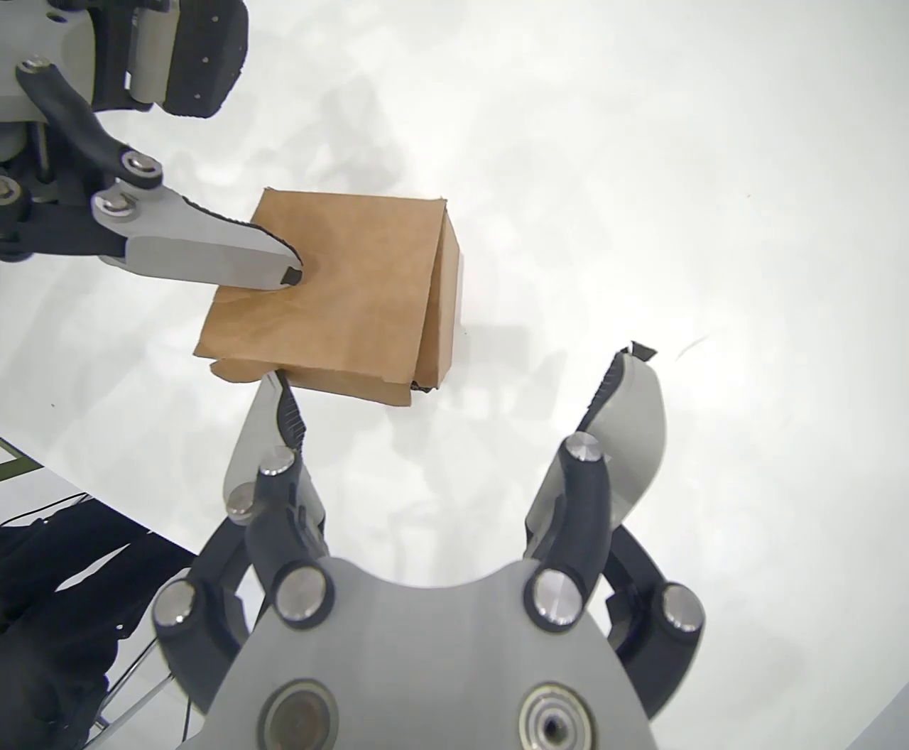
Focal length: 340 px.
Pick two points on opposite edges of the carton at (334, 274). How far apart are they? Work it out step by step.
Physical size ~ 8.0 cm
Edges: (318, 390), (346, 194)
Size in pixels = sqrt((346 - 318)**2 + (390 - 194)**2) = 198 px
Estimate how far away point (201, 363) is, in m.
0.257
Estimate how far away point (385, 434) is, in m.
0.244
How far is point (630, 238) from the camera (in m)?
0.201
